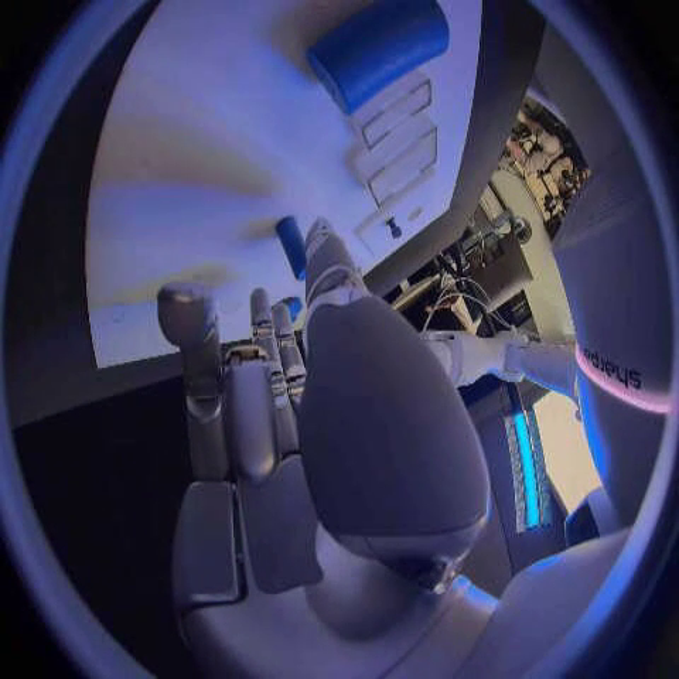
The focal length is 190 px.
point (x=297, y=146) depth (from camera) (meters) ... 0.094
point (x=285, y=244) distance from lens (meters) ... 0.132
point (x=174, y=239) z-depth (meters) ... 0.092
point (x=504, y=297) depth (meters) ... 1.172
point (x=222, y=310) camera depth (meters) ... 0.198
